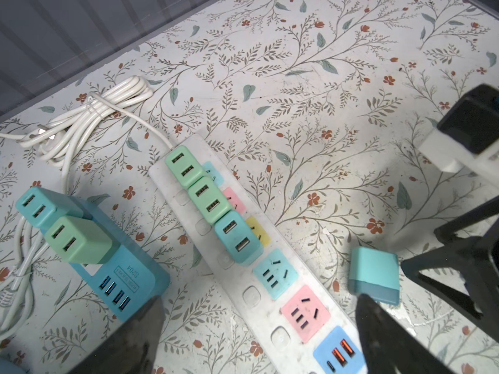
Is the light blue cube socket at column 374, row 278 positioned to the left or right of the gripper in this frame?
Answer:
right
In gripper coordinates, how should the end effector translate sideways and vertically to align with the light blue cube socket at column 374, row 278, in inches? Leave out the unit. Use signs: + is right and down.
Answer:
4.5, 3.1
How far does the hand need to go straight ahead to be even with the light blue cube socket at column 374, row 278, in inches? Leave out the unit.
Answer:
3.3
